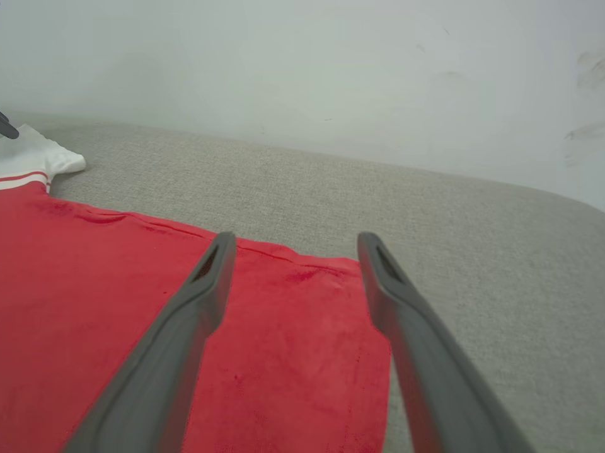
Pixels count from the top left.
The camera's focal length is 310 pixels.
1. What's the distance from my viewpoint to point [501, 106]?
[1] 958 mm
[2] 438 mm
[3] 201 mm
2
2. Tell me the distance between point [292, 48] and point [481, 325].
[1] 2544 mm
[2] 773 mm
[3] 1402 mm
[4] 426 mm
4
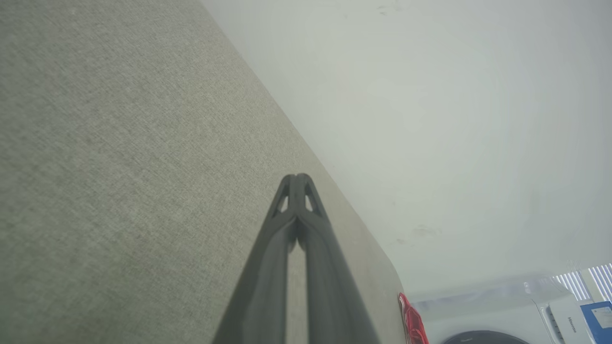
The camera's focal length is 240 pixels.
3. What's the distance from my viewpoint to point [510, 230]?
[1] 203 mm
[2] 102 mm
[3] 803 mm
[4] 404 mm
3
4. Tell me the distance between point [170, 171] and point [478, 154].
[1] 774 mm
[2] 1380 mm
1
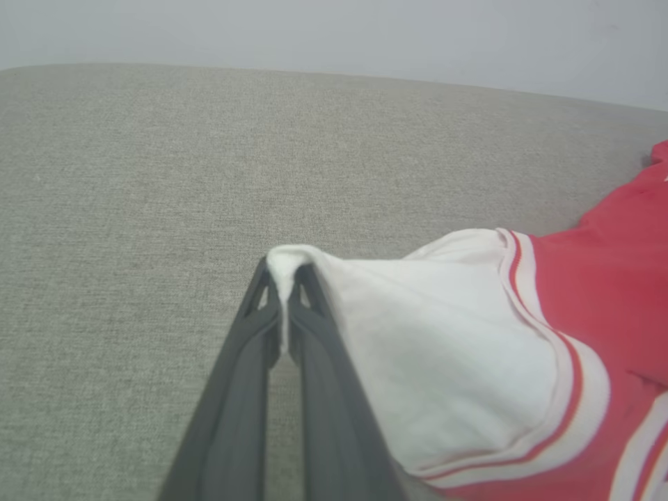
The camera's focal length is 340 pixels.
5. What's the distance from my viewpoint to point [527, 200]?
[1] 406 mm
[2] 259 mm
2
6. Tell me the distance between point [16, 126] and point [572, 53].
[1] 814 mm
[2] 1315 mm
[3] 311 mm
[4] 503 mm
1
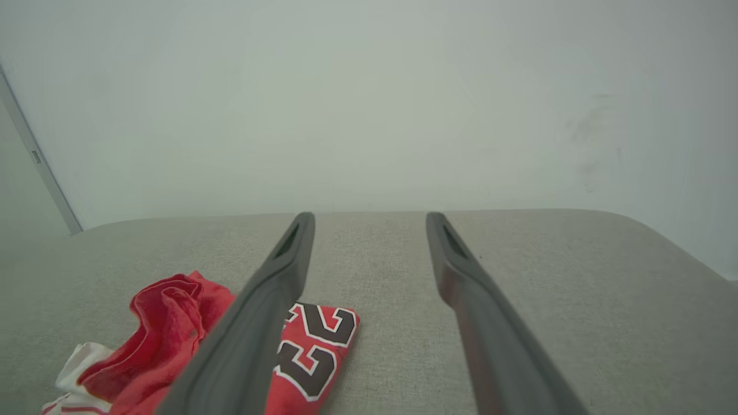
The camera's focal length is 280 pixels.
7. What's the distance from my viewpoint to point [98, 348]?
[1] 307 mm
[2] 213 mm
2
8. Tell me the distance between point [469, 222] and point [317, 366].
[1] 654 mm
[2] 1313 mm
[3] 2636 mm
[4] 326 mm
4
